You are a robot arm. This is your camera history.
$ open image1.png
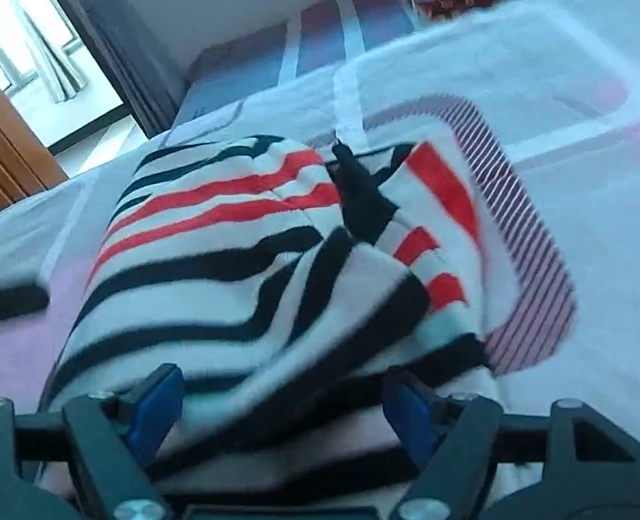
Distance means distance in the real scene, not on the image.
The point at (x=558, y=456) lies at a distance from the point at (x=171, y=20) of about 6.6 ft.
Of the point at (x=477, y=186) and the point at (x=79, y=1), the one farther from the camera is the point at (x=79, y=1).
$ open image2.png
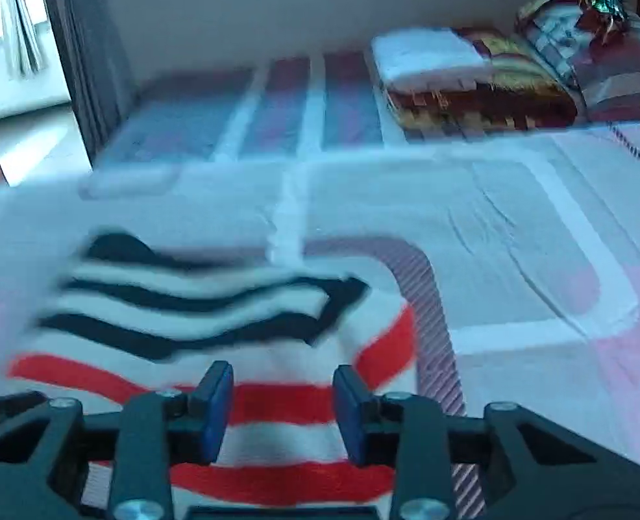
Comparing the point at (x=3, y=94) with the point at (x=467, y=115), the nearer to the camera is the point at (x=467, y=115).
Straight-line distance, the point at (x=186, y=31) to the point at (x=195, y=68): 0.5 ft.
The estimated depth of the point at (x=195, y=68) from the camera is 5.7 ft.
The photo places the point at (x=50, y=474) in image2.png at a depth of 0.2 ft.
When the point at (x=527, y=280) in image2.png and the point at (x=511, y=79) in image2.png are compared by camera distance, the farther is the point at (x=511, y=79) in image2.png.
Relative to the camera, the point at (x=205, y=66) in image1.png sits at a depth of 5.5 ft.
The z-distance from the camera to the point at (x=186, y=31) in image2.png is 5.4 ft.
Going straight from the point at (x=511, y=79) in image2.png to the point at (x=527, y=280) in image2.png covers 3.3 ft.
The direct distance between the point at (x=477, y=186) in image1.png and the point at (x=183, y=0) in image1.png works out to 5.9 ft.
